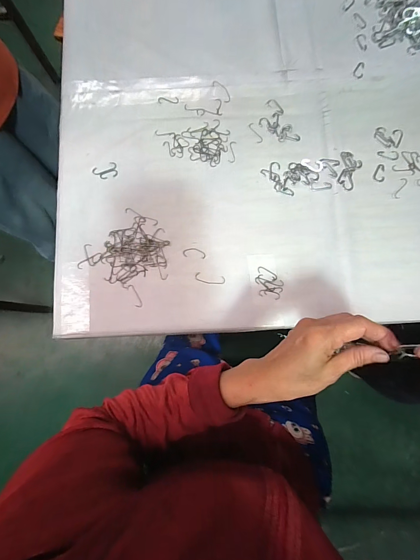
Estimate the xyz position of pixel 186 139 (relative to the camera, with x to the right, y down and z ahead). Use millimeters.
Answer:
(-42, -254, 504)

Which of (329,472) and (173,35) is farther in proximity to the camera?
(173,35)

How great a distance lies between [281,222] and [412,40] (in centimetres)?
42.4

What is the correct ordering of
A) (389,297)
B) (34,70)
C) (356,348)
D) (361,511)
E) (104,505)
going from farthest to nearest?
(34,70) → (361,511) → (389,297) → (356,348) → (104,505)

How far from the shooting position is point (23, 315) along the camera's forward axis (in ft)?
4.022

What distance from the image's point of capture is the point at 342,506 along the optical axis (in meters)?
1.143

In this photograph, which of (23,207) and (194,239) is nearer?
(194,239)

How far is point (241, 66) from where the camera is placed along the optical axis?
20.55 inches

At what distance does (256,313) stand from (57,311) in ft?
1.084

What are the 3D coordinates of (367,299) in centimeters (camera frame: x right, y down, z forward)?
(25.3, 3.1, 44.8)

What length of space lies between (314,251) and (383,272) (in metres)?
0.117

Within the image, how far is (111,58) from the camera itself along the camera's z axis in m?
0.534

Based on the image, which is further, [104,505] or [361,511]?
[361,511]

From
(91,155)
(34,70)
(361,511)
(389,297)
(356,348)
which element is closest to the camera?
(356,348)

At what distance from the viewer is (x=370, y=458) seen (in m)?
1.173

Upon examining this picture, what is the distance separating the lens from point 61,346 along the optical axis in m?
1.237

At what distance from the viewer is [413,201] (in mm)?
471

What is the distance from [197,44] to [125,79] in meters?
0.157

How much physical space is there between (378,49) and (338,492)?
1.479m

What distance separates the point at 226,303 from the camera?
459 millimetres

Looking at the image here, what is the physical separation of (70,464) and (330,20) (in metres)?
0.789

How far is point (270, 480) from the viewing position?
265 millimetres

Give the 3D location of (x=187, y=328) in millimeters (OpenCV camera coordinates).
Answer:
(-37, 80, 457)
